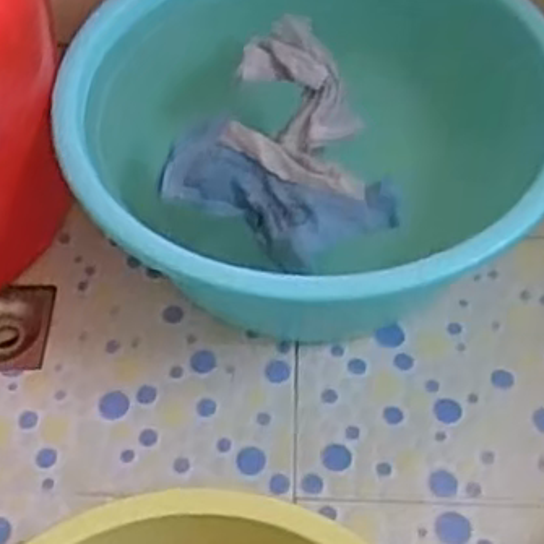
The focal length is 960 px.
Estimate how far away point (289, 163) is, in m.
0.86
